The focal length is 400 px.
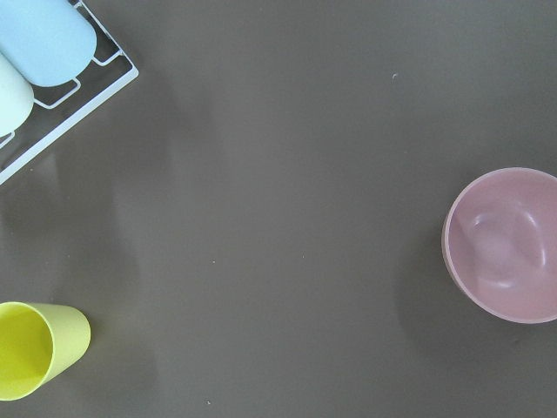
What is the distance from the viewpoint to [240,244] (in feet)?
1.34

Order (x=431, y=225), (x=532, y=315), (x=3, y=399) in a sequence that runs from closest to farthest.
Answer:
(x=3, y=399), (x=532, y=315), (x=431, y=225)

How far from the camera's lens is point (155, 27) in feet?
1.46

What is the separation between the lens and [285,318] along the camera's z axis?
0.40 meters

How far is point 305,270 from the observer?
40.2 centimetres

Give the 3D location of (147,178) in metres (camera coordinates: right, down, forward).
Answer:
(-0.136, -0.034, 0.420)

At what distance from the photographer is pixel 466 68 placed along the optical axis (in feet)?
1.41

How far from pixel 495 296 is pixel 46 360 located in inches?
17.08

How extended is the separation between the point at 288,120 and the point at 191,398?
11.51 inches

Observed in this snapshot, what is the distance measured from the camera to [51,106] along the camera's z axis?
42.5 centimetres

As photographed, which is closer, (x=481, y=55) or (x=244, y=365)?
(x=244, y=365)

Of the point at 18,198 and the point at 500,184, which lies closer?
the point at 500,184

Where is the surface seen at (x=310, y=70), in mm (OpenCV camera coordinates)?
(34, -151, 434)

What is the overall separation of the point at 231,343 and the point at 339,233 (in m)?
0.15

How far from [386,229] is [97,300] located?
0.974 ft

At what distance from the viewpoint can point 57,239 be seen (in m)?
0.41

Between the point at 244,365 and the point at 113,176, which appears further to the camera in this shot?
the point at 113,176

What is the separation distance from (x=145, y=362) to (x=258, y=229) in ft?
0.55

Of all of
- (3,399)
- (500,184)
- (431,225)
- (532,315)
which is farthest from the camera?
(431,225)

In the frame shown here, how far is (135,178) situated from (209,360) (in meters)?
0.20

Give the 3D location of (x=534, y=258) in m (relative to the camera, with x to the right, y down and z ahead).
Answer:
(0.251, 0.046, 0.396)

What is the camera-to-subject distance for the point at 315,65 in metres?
0.43

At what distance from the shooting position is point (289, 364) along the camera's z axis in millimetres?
388
